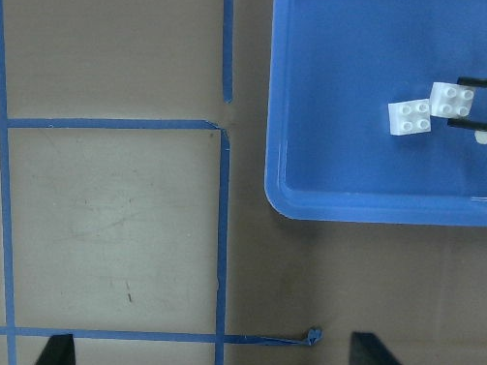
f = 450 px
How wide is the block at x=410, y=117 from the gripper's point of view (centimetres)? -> 3.8 cm
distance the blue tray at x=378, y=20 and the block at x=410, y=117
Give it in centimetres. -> 10.3 cm
